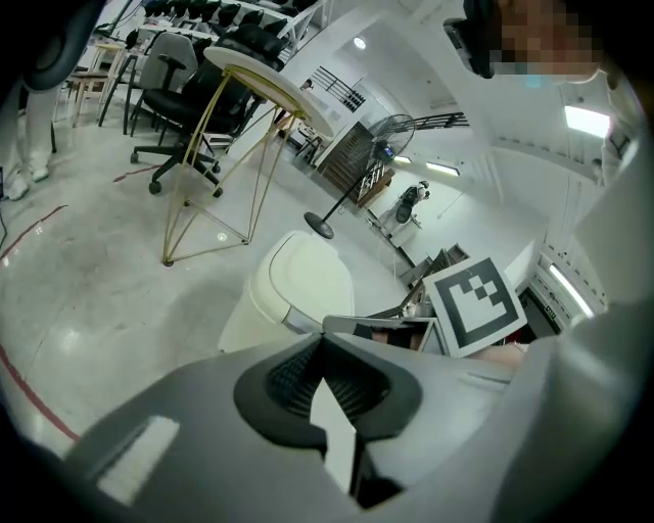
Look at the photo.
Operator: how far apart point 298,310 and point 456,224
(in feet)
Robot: 12.5 ft
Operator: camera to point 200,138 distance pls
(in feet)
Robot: 1.3 ft
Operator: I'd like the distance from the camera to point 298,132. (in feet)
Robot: 16.1 ft
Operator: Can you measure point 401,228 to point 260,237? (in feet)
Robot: 11.1 ft
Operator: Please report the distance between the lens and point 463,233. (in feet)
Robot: 7.9 ft
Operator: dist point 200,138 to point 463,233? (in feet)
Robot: 12.5 ft
